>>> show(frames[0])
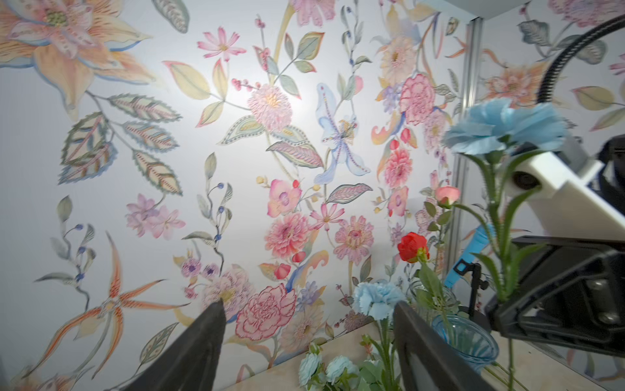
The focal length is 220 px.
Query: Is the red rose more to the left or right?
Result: right
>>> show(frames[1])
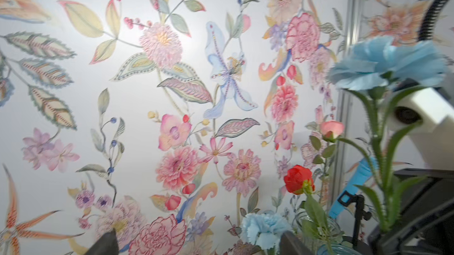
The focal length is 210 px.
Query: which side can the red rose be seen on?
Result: right
